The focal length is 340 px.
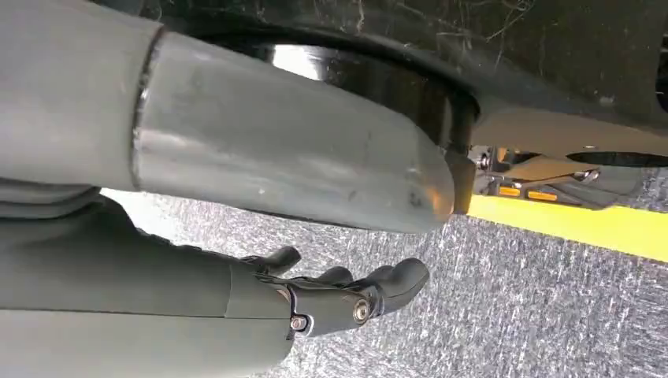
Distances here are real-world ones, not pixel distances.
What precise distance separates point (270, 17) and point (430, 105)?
4.2 centimetres

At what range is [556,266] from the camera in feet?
1.026

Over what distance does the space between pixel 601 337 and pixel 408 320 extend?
0.562 feet

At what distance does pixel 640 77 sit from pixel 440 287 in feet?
0.999

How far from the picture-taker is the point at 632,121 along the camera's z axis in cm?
10.2

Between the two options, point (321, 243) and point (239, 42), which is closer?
point (239, 42)

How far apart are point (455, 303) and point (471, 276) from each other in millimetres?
33

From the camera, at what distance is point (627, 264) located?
28.2 cm

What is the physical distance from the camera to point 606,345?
0.282 meters

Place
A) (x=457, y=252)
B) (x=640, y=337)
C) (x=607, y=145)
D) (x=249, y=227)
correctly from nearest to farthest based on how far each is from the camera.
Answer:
(x=607, y=145) < (x=640, y=337) < (x=457, y=252) < (x=249, y=227)

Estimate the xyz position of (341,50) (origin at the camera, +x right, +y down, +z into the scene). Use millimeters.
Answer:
(2, -32, 77)

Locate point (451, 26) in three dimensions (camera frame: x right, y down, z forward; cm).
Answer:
(2.6, -3.7, 7.6)

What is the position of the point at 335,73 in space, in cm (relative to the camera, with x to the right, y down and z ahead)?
(0.0, -2.7, 7.7)

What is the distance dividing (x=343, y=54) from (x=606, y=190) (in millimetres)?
313

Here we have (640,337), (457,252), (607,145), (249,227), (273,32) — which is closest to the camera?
(273,32)

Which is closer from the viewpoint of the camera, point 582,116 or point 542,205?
point 582,116

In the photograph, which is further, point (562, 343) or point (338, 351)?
point (338, 351)

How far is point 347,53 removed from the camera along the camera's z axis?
0.253ft

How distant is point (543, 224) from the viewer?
326mm

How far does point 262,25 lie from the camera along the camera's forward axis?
0.074 m

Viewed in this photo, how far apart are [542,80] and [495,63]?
0.052 ft

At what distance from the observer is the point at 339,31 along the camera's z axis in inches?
2.87

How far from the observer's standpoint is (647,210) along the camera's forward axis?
27.8 centimetres
